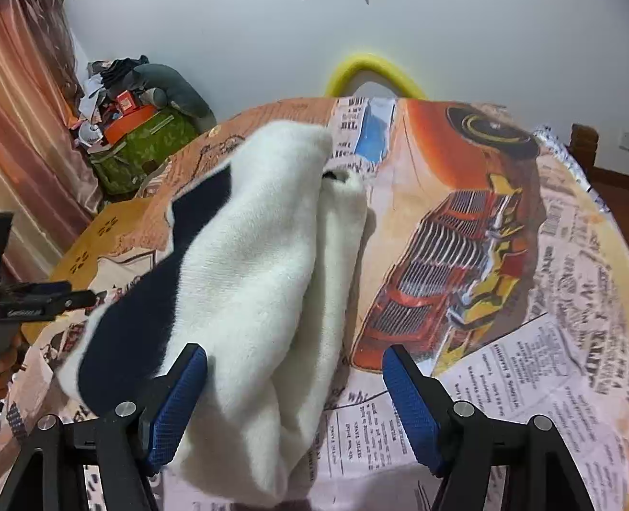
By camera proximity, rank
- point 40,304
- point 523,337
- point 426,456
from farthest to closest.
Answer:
point 40,304, point 523,337, point 426,456

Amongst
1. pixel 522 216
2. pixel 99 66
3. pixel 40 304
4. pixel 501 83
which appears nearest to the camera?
pixel 40 304

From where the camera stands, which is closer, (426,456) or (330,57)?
(426,456)

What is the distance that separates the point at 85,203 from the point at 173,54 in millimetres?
1005

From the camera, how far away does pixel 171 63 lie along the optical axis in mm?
1241

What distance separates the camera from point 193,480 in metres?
0.09

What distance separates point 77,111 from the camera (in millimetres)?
1281

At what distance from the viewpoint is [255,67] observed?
3.885ft

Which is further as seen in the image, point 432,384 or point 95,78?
point 95,78

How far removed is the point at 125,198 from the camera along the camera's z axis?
1512mm

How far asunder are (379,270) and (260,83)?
1.38 meters

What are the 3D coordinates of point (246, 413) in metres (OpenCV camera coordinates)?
(-0.027, 0.064, 0.107)

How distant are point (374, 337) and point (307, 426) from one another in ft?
0.21

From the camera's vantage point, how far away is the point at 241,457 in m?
0.10

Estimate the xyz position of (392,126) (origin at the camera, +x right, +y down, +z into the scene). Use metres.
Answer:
(0.126, -0.206, 0.432)

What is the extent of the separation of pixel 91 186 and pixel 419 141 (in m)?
1.84

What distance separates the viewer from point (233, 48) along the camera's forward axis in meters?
1.12

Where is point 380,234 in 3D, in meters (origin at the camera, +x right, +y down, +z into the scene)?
(0.050, -0.016, 0.224)

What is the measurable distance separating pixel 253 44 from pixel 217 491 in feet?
4.88

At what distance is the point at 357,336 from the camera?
174mm

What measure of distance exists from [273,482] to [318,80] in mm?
1381

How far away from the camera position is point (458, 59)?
0.88m

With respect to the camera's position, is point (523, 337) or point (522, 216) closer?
point (523, 337)
